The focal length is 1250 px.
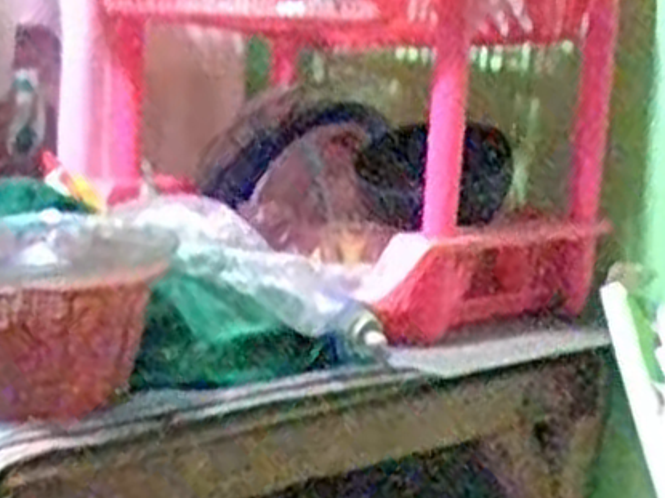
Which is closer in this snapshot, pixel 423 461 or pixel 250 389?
pixel 250 389

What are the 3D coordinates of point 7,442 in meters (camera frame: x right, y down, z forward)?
(-0.193, 0.115, 0.757)

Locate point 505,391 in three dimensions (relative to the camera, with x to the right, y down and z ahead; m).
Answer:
(0.153, 0.126, 1.099)

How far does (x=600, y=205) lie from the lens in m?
1.20

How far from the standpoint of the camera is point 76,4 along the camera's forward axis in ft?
4.07

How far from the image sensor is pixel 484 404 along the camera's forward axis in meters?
1.09

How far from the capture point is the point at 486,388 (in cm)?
107.9

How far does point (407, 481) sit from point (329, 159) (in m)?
0.31

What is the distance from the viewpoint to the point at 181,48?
1.27m

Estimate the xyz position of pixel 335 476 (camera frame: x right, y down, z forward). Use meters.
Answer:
(0.003, 0.181, 0.992)

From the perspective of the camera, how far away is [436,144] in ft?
3.30

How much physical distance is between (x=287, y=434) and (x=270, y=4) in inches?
17.15

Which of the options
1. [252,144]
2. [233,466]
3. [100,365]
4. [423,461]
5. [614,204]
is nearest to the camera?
[100,365]

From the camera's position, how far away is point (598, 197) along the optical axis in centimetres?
120.3

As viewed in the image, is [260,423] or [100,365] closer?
[100,365]

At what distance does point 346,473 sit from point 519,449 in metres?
0.21

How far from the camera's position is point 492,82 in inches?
50.38

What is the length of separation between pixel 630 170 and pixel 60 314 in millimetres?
620

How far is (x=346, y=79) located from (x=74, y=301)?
648mm

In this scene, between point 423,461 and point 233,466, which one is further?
point 423,461

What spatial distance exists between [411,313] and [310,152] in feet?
0.73

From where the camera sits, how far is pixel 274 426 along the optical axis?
3.004 ft

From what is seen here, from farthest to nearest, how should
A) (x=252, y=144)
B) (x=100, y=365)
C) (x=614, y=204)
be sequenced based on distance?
(x=252, y=144)
(x=614, y=204)
(x=100, y=365)
